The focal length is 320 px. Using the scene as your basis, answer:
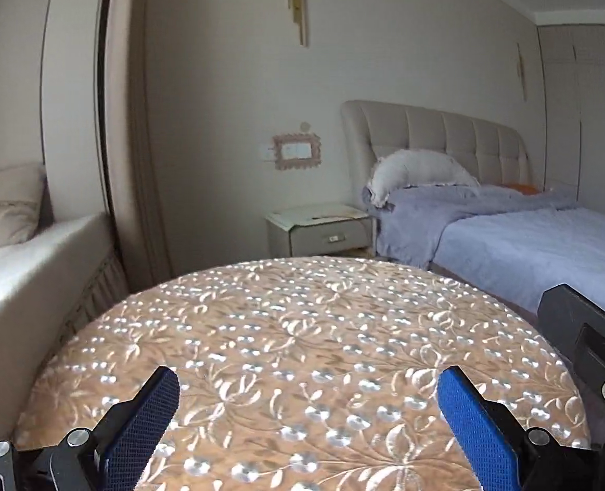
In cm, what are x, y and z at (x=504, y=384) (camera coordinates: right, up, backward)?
(23.9, -15.5, -29.5)

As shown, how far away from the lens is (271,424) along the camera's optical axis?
10.98 inches

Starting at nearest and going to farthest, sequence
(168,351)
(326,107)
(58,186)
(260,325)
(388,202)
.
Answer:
(168,351)
(260,325)
(58,186)
(388,202)
(326,107)

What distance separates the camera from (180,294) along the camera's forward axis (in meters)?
0.58

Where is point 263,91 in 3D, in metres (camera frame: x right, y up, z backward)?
(-0.206, 0.824, -1.561)

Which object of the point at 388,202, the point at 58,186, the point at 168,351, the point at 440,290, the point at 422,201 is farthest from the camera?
the point at 388,202

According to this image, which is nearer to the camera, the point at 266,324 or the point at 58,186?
the point at 266,324

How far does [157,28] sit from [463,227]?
171.5 cm

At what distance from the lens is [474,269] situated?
1048 mm

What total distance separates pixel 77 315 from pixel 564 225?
1907 millimetres

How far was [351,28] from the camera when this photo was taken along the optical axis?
1.62 metres

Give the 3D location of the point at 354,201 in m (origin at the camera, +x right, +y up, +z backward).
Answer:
(0.294, 0.254, -1.801)

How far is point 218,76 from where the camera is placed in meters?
1.45

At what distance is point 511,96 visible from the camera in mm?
2233

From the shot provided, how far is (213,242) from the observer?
65.40 inches

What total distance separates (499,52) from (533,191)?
1320 mm

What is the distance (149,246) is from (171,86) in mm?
842

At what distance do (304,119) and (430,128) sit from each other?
851 mm

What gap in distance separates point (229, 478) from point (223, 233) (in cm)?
152.4

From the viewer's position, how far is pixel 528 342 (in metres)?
0.36

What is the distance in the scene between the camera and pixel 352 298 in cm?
53.1

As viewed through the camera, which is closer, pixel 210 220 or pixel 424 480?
pixel 424 480

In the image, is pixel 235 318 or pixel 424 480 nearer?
pixel 424 480
